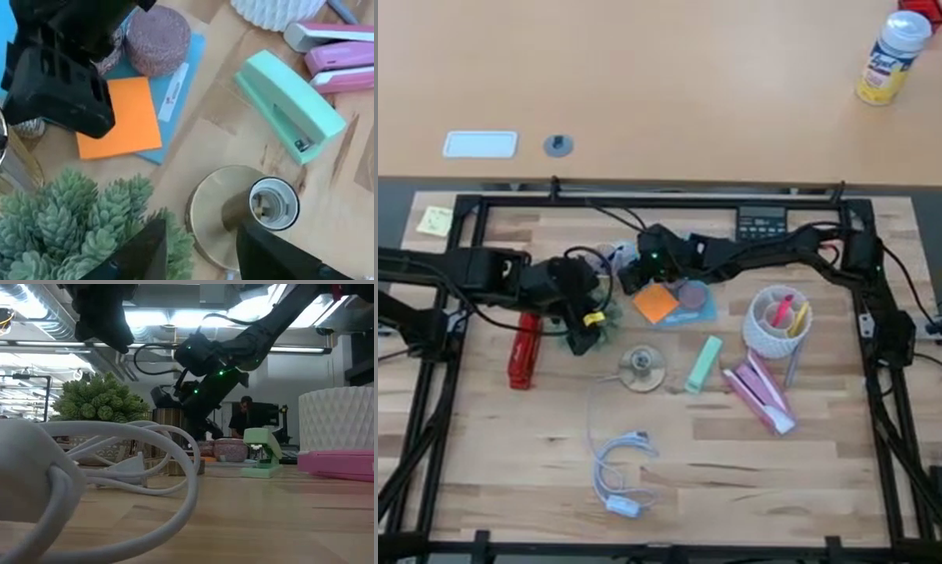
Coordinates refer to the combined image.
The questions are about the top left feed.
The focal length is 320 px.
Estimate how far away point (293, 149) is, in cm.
32.5
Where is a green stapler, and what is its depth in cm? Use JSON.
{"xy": [289, 98], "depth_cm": 29.5}
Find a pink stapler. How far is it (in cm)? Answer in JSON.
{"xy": [366, 49], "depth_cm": 34.6}
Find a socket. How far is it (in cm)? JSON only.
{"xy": [251, 208], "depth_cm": 23.1}
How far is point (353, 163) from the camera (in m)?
0.340
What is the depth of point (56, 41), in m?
0.186
